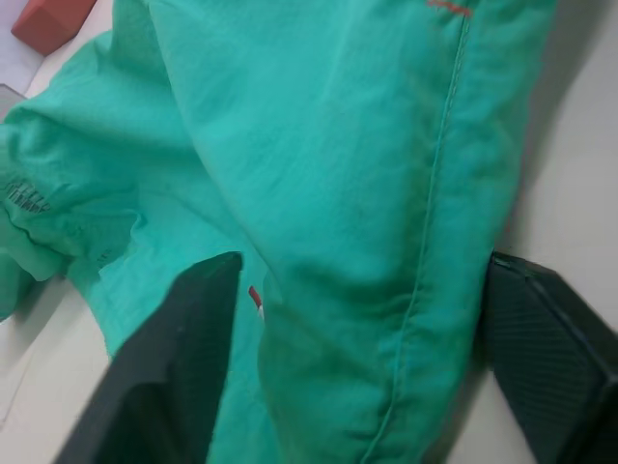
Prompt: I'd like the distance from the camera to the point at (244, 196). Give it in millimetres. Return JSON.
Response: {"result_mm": 96}

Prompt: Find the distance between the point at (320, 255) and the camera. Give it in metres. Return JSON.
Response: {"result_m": 0.080}

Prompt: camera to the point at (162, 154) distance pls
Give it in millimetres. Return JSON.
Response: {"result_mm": 179}

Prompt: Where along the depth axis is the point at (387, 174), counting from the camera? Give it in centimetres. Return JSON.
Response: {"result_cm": 7.9}

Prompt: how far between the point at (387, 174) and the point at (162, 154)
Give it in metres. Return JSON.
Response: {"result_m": 0.133}

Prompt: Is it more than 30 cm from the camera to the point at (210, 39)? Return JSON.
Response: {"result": false}

